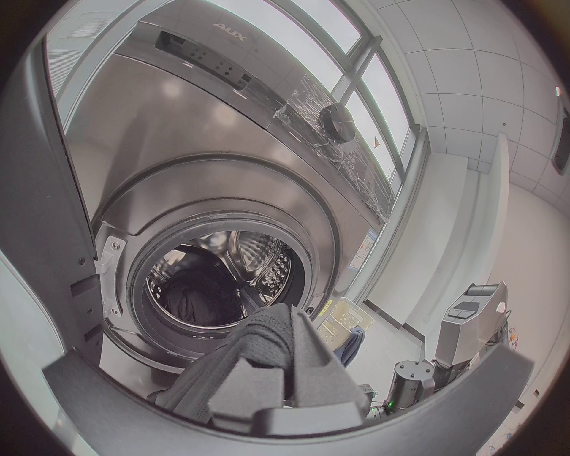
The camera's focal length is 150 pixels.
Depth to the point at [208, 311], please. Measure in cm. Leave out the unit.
40.8

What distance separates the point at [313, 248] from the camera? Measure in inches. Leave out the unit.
10.9

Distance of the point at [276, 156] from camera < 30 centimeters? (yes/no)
Yes.

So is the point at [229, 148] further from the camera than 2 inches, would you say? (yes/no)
Yes.

